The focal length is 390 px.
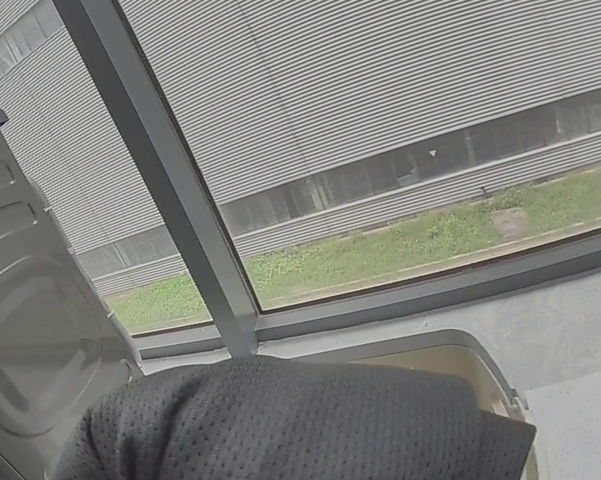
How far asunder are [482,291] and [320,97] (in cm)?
61.5

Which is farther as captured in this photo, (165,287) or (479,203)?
(165,287)

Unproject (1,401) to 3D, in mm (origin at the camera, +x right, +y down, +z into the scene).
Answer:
(-412, 237, 418)

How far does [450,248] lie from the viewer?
3.436 feet

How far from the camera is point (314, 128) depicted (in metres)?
0.92

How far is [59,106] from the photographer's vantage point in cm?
88.6

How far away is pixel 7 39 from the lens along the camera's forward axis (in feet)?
2.61

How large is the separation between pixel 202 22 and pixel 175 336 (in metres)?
0.91

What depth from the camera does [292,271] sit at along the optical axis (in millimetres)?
1101

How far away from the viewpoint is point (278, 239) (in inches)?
41.86

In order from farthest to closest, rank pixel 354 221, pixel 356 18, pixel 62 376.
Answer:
1. pixel 354 221
2. pixel 356 18
3. pixel 62 376

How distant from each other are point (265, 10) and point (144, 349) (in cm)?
104.7

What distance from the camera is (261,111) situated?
0.91 meters

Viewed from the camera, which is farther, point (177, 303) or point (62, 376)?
point (177, 303)

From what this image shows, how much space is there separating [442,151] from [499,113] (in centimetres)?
16.1

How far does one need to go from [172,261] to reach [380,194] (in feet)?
1.97

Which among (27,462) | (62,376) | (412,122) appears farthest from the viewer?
(412,122)

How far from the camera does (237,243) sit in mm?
1073

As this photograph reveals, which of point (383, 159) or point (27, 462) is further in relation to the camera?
point (383, 159)

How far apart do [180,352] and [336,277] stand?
0.54 meters

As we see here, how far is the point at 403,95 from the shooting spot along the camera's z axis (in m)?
0.88

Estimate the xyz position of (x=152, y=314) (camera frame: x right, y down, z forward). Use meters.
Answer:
(-0.482, 0.249, 1.214)

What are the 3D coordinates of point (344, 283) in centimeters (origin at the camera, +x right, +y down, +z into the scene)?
(12.4, 11.9, 110.7)
